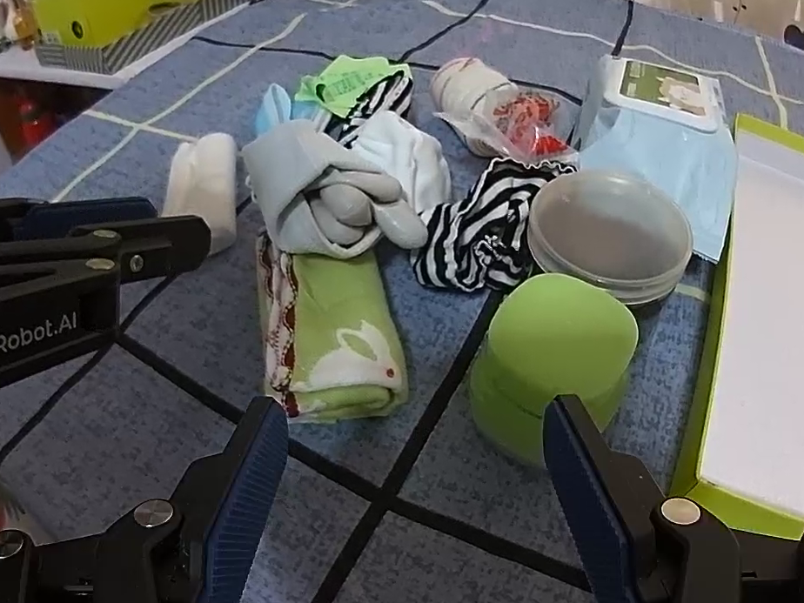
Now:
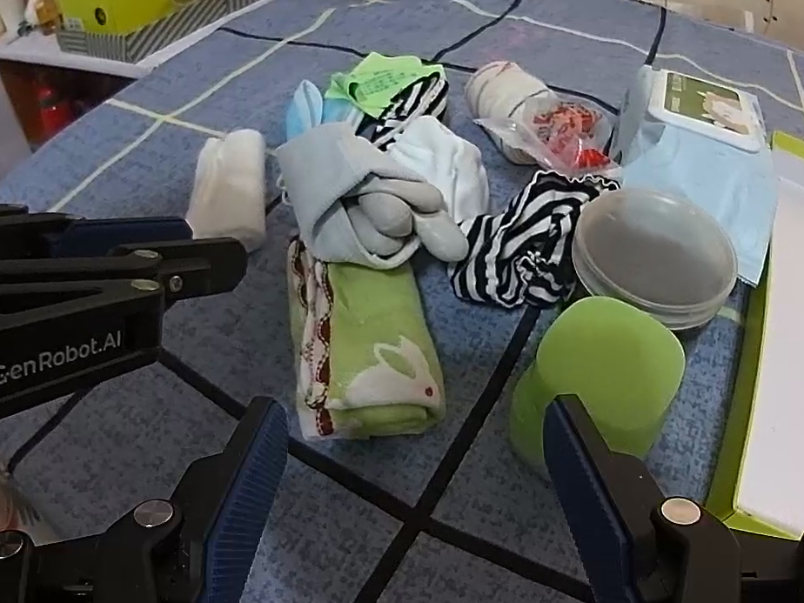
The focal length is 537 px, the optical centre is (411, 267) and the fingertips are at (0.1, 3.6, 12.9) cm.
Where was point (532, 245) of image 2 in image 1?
[490, 230]
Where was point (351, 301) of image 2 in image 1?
[316, 290]
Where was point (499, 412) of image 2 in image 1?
[462, 393]
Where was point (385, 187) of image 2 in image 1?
[344, 178]
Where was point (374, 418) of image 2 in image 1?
[337, 399]
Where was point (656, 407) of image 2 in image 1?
[611, 380]
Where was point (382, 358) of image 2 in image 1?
[344, 342]
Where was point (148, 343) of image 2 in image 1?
[105, 323]
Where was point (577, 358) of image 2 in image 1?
[534, 338]
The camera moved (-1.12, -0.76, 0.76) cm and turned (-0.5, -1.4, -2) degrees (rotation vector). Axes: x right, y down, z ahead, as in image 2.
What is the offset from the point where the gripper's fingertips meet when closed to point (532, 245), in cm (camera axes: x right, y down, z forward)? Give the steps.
In image 1: (490, 230)
Lens distortion: too large to triangulate
Depth ≈ 22.9 cm
Right of the camera ≈ 5.3 cm
Down from the camera ≈ -1.0 cm
From the fingertips = (right, down, depth) − fingertips = (5.3, -1.0, 22.9) − (0.1, 3.6, 12.9) = (5.2, -4.6, 10.0) cm
Between the fingers? no
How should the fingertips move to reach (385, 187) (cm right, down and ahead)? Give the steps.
In image 1: (344, 178)
Lens distortion: small
Corrected for the turn = (344, 178) rotated by (0.5, 1.4, 2) degrees = (360, 171)
Shift in x = 360 − 385 = -25 px
Pixels from centre = 360 − 411 = -51 px
Depth = (focal length × move right − pixels from centre × move ahead) / shift = (537 × (-1.12) − (-51) × 0.76) / (-25) = (-601.44 − (-38.76)) / (-25) = -562.68 / (-25) = 22.5 cm
Right of the camera = (x − centre x) × depth / focal length = (385 − 411) × 22.5 / 537 = -1.1 cm
Down from the camera = (y − centre y) × depth / focal length = (187 − 267) × 22.5 / 537 = -3.4 cm
From the fingertips = (right, down, depth) − fingertips = (-1.1, -3.4, 22.5) − (0.1, 3.6, 12.9) = (-1.2, -7.0, 9.6) cm
Between the fingers? no
